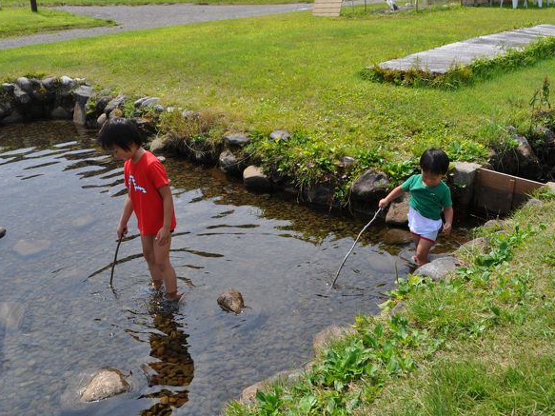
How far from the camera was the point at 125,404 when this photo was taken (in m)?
4.22

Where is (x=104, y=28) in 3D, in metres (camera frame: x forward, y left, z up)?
(19.29, 5.52, 5.73)

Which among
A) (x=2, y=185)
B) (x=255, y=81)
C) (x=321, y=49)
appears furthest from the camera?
(x=321, y=49)

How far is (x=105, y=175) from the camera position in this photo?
8811mm

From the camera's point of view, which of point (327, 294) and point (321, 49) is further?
point (321, 49)

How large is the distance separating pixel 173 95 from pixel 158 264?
5.70 metres

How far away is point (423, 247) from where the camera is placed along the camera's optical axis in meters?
5.75

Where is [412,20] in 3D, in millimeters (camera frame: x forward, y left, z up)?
(17681, -3986, 5530)

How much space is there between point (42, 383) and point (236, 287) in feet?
6.29

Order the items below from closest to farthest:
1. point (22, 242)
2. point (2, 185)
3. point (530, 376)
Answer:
point (530, 376) → point (22, 242) → point (2, 185)

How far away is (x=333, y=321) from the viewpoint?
5.13m

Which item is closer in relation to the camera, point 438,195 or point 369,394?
point 369,394

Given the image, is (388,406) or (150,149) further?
(150,149)

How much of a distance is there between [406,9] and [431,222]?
55.5 feet

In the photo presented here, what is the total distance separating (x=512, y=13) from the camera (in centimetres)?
1879

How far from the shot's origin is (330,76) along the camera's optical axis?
10.6m

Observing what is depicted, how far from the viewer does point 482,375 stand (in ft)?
10.3

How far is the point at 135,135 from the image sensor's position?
15.5 feet

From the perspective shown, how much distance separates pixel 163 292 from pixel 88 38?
13.1 m

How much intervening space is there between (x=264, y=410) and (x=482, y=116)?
610 cm

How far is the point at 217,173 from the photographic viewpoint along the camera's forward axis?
8583mm

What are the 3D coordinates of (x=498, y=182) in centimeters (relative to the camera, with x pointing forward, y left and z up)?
(672, -248, 29)

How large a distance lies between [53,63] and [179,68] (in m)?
3.06
